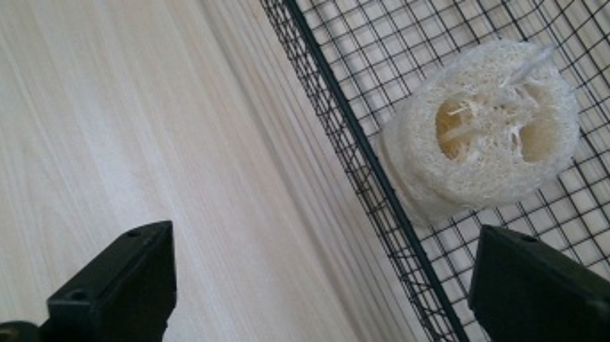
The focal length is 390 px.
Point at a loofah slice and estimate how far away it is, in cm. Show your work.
Location: (482, 134)
Opposite edges: (448, 65), (514, 201)
Apparent span = sqrt((514 - 448)^2 + (201 - 65)^2) = 151 px
Physical span: about 5.8 cm
Distance = focal length * physical span / apparent span = 390 * 5.8 / 151 = 15.0 cm
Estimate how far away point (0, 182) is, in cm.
24.2
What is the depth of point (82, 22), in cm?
25.3
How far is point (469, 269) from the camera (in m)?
0.217
